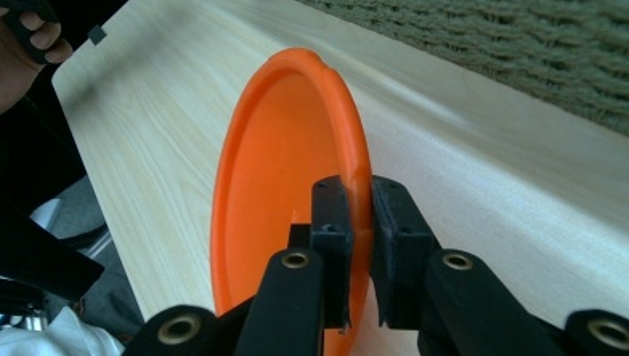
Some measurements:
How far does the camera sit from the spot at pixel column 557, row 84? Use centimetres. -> 16.1 cm
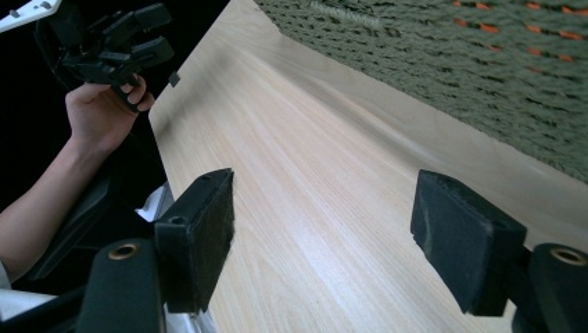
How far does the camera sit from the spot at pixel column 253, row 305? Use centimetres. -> 24.2 cm
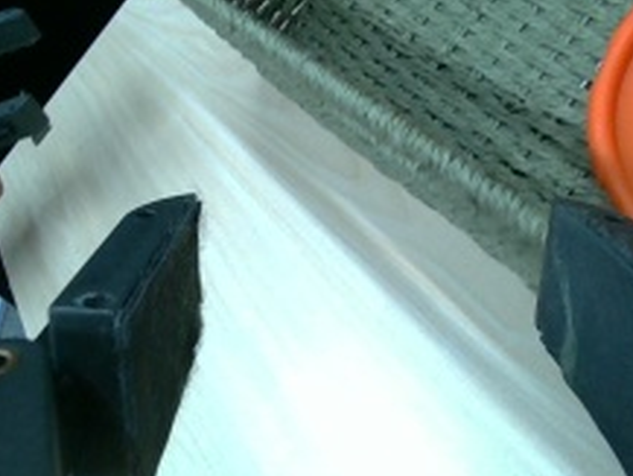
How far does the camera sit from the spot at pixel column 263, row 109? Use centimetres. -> 38.8 cm
